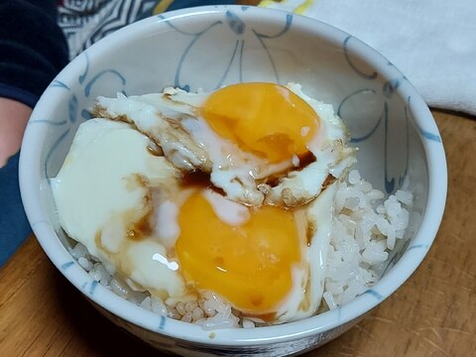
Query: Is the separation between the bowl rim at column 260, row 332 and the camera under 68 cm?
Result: yes
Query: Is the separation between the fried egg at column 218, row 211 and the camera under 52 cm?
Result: yes
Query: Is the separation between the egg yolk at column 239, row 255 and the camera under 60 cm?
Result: yes
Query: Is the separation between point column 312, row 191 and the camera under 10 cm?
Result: no
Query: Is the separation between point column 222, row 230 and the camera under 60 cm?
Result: yes
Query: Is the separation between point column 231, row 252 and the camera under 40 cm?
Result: yes
